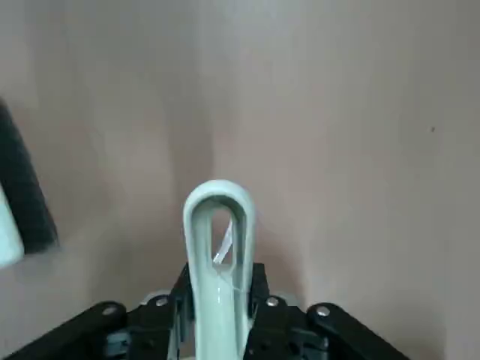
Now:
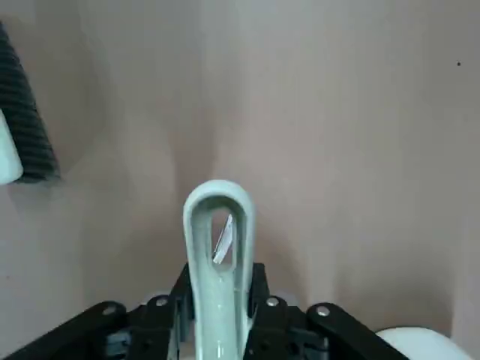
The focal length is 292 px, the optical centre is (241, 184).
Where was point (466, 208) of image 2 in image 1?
[451, 259]
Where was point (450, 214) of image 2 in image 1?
[435, 265]
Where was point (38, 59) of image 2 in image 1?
[40, 139]
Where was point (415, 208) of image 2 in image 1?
[402, 261]
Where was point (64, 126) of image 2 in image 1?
[63, 198]
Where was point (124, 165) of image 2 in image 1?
[121, 232]
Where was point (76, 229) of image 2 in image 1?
[75, 295]
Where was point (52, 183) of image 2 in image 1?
[52, 255]
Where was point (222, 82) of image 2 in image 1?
[212, 153]
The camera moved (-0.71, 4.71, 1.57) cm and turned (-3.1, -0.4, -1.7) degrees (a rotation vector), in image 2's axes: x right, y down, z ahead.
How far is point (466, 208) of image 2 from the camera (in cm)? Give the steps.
Same point in image 1: (451, 259)
Lens distortion: small
Without the rotation = (451, 259) rotated by (3.1, 0.4, 1.7) degrees = (449, 249)
Parallax in y = 249 - 208 = 41 px
Pixels from centre = 249 - 184 = 65 px
Depth = (focal length · move down - pixels from centre · move ahead) / parallax = (292 · 4.71 - 65 · 1.57) / 41 = (1375.32 - 102.05) / 41 = 1273.27 / 41 = 31.1 cm
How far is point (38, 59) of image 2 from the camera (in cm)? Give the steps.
Same point in image 1: (40, 139)
Lens distortion: small
Without the rotation = (40, 139) rotated by (3.1, 0.4, 1.7) degrees = (43, 117)
Parallax in y = 117 - 59 = 58 px
Pixels from centre = 117 - 184 = -67 px
Depth = (focal length · move down - pixels from centre · move ahead) / parallax = (292 · 4.71 - (-67) · 1.57) / 58 = (1375.32 - (-105.19)) / 58 = 1480.51 / 58 = 25.5 cm
